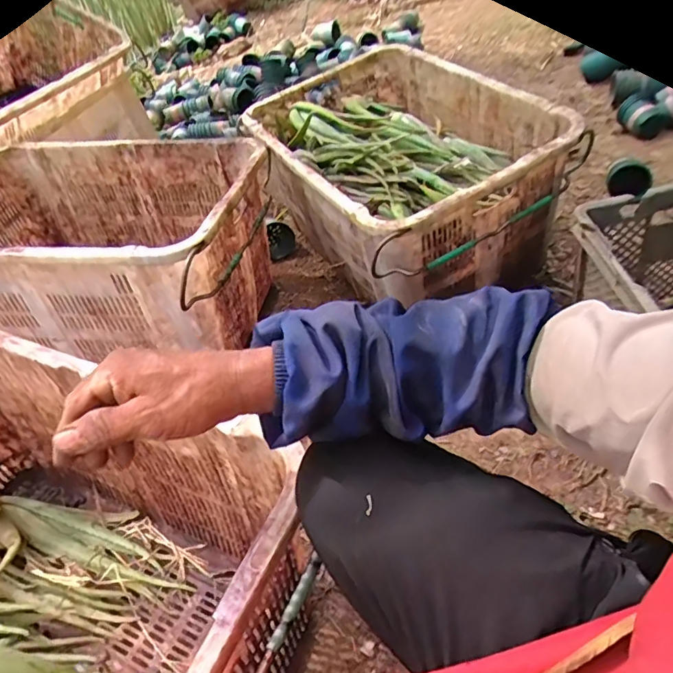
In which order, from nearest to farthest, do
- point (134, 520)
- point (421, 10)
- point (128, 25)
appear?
point (134, 520) < point (421, 10) < point (128, 25)

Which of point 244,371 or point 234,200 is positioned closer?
point 244,371

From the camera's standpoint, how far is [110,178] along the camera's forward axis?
1.047 m

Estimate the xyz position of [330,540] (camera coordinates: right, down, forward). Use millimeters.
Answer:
(-4, 150, 380)

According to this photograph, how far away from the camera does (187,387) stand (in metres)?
0.340

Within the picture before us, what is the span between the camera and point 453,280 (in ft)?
2.902

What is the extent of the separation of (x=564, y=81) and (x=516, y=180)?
0.371 meters

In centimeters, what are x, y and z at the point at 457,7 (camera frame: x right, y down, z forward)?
(32.9, -89.9, 141.6)

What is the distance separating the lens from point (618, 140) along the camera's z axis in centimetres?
88.3

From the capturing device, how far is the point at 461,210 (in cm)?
80.3

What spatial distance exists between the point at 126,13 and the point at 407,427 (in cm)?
257.6

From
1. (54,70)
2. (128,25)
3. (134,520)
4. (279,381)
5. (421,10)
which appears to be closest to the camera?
(279,381)

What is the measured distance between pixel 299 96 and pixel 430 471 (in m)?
0.908

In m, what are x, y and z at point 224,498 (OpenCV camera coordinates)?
(-0.138, 0.199, 0.640)

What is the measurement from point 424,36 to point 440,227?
3.059 ft

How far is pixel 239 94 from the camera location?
4.860ft

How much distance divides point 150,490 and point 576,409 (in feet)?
1.855

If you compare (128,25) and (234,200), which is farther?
(128,25)

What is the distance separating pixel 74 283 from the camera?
2.636ft

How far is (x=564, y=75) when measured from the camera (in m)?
1.017

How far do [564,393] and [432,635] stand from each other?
20.2 centimetres

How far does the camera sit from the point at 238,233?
905mm

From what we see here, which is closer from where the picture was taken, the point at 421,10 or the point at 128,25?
the point at 421,10
